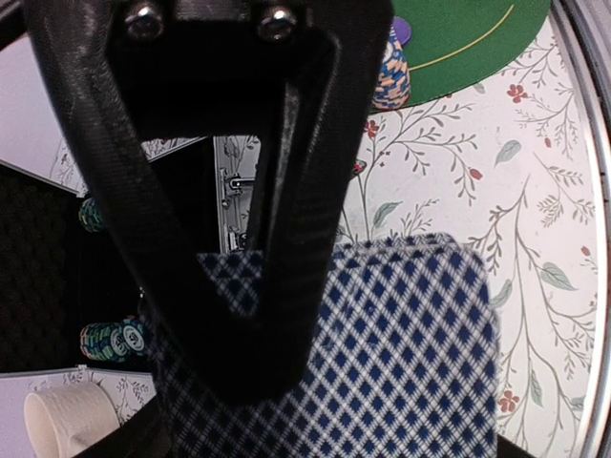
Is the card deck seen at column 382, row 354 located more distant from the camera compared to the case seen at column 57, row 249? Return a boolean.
false
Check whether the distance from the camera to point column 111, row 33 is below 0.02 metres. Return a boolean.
false
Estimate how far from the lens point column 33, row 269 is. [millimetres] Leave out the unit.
252
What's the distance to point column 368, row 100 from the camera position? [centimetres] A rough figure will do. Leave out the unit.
6
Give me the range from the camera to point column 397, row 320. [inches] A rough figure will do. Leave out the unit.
2
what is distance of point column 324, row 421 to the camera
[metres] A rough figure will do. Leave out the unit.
0.05
